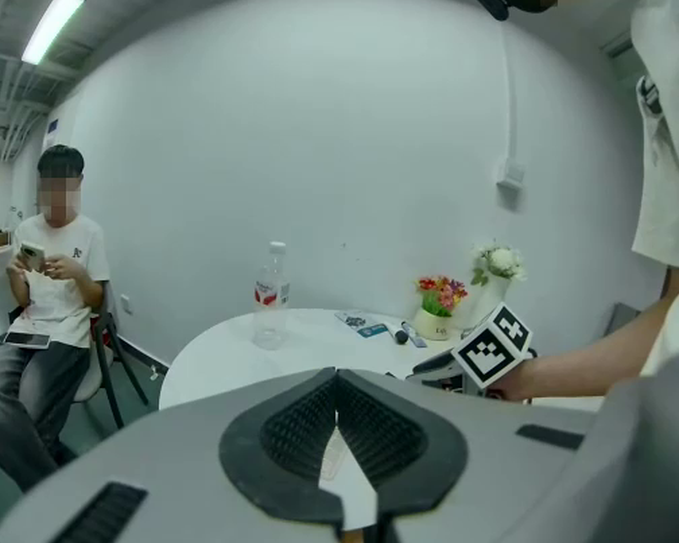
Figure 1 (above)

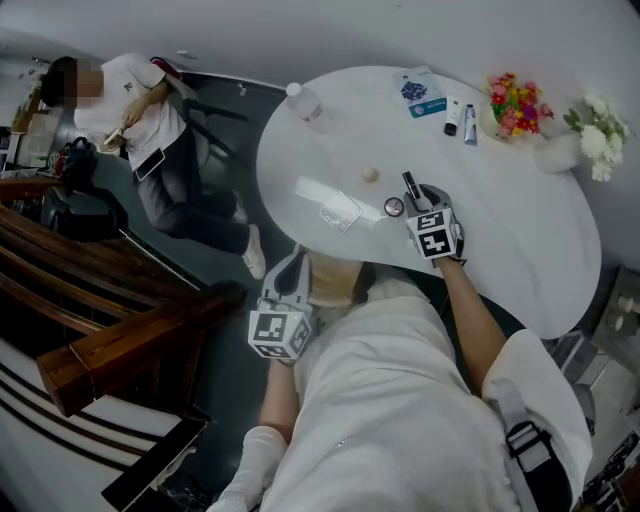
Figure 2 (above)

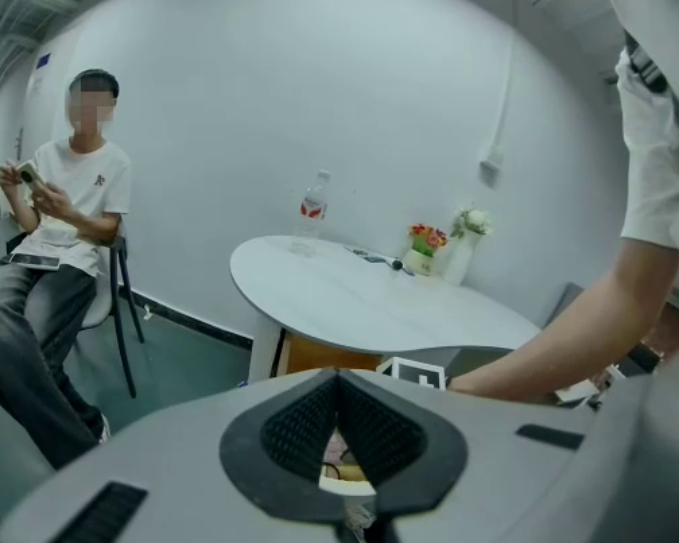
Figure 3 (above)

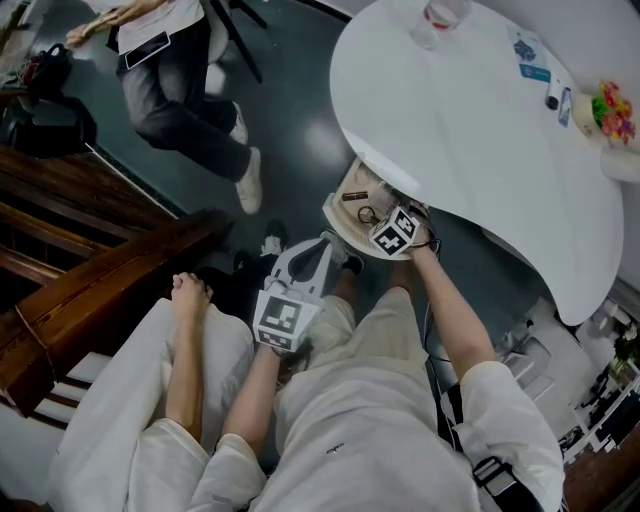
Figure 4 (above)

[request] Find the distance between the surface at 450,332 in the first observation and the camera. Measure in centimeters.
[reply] 61.2 cm
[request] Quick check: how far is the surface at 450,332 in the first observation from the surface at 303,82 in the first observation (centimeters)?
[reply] 100.9 cm
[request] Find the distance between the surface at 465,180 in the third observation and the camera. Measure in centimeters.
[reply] 76.6 cm
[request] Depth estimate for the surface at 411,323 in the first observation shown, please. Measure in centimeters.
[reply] 65.7 cm
